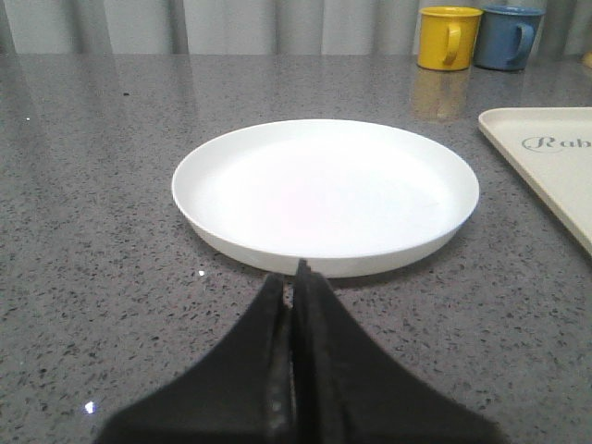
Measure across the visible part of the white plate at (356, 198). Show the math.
Physical span ≈ 16.7 cm
Opposite edges: (172, 189), (474, 206)
Span in pixels = √((474 − 172)² + (206 − 189)²) = 302 px
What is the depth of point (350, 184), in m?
0.306
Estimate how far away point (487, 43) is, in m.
0.570
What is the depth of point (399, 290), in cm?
21.1
